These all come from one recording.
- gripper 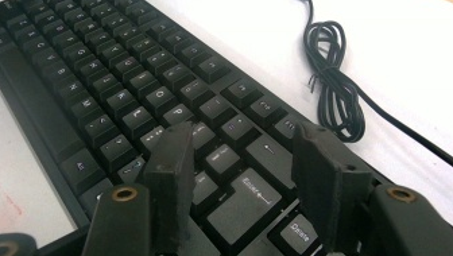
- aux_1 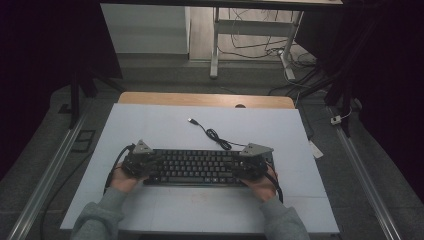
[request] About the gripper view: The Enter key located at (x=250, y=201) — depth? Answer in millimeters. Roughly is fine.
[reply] 136 millimeters
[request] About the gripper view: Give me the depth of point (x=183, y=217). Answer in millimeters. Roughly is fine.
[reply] 80 millimeters
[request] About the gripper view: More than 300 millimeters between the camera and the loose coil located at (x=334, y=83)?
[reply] nope
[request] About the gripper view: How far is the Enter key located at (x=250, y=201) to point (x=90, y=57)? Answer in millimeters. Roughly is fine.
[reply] 147 millimeters
